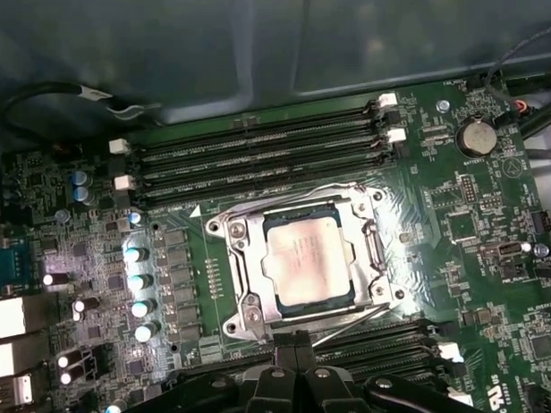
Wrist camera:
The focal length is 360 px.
Q: What is the distance between the cpu cover at column 241, row 270 and the point at column 140, row 84, measured point to point? Give it in centimeters.
A: 10.5
Q: Straight-line distance, the point at column 33, row 249 to the point at column 230, row 7? Give it in centimeters.
A: 16.4
Q: How far is it from the point at column 282, row 191 over to the point at column 63, row 121? Give it in centimeters.
A: 11.9
Q: Measure the straight-line distance from the point at column 394, row 367 to the point at column 484, row 324. Give it in centimeters.
A: 5.8
Q: How far away does the cpu cover at column 241, row 270 sit from the point where this was shot? Give it in centimeters.
A: 19.1
Q: Say the depth of the point at column 394, row 367. Give it in centimeters.
A: 18.7
Q: depth of the point at column 484, row 324
Give it in centimeters.
A: 19.8
Q: Say which is nearer to the lens: the point at column 63, row 121 or the point at column 230, row 7.
A: point at column 230, row 7
